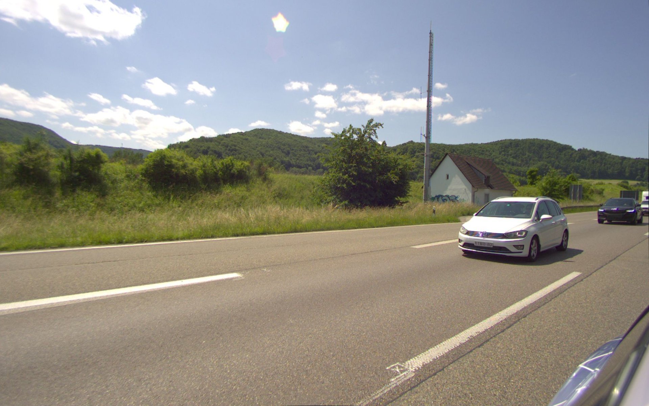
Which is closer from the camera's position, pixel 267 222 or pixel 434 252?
pixel 434 252

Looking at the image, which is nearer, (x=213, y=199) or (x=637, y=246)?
(x=637, y=246)

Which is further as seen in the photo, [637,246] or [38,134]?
[38,134]

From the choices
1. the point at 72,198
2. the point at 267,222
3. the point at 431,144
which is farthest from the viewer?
the point at 431,144

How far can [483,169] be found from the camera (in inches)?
1629

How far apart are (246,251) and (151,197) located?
60.6 feet

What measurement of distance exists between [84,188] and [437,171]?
37607 mm

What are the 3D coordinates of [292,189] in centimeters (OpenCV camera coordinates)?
(-284, -96, 3433)

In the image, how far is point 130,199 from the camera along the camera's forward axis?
2362 centimetres

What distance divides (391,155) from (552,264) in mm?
26862

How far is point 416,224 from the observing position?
752 inches

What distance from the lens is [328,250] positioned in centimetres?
943

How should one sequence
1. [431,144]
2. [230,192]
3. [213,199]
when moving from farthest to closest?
1. [431,144]
2. [230,192]
3. [213,199]

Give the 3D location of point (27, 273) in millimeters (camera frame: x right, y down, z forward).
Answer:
(-5695, 1401, 6533)

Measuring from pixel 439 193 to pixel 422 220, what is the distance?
79.6ft

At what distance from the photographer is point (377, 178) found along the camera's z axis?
100 feet

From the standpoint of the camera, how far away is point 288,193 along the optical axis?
33575 mm

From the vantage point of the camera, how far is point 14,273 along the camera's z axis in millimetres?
6574

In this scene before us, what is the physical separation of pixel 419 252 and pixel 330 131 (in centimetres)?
2295

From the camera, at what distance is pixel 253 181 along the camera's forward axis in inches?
1288

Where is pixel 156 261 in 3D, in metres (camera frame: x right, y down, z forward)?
(-3.86, 1.40, 7.92)

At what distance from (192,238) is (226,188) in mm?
17288

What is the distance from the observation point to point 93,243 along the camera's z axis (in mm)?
10735
